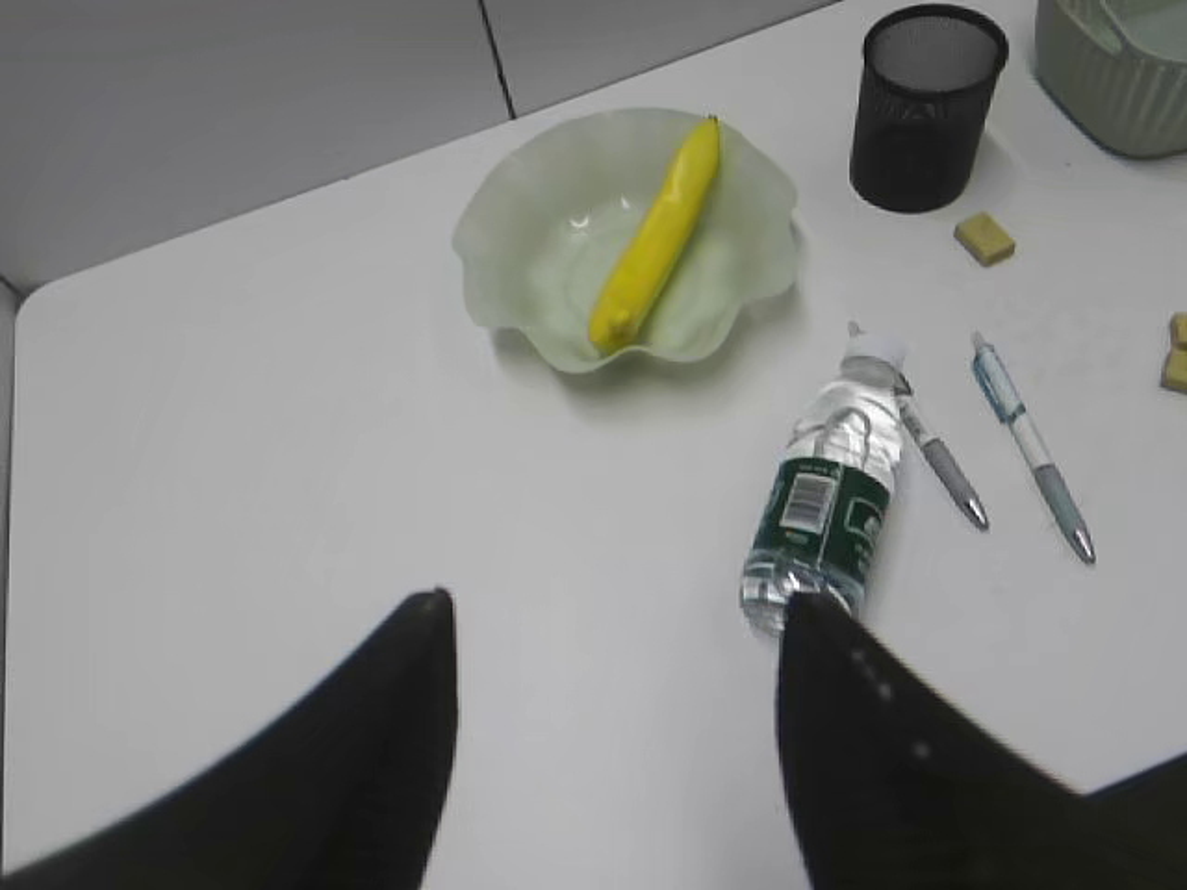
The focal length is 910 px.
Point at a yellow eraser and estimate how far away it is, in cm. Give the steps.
Location: (978, 232)
Edge pixels: (965, 220), (1005, 259)
Size in the image = √((1005 − 965)² + (259 − 220)²) = 56 px
Actual size ≈ 3.5 cm
Distance = focal length × actual size / size in the image = 910 × 3.5 / 56 = 56.9 cm
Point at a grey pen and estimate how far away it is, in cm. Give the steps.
Location: (991, 375)
Edge pixels: (971, 338), (1093, 561)
Size in the image = √((1093 − 971)² + (561 − 338)²) = 254 px
Actual size ≈ 14.5 cm
Distance = focal length × actual size / size in the image = 910 × 14.5 / 254 = 51.9 cm
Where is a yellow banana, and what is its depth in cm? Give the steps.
Location: (640, 273)
Edge pixels: (643, 225), (683, 247)
Size in the image = √((683 − 643)² + (247 − 225)²) = 46 px
Actual size ≈ 3.0 cm
Distance = focal length × actual size / size in the image = 910 × 3.0 / 46 = 59.3 cm
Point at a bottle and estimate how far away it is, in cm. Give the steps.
Location: (835, 483)
Edge pixels: (780, 468), (887, 504)
Size in the image = √((887 − 780)² + (504 − 468)²) = 113 px
Actual size ≈ 5.6 cm
Distance = focal length × actual size / size in the image = 910 × 5.6 / 113 = 45.1 cm
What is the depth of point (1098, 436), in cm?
50.7
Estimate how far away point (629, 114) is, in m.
0.61
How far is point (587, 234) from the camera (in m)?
0.64
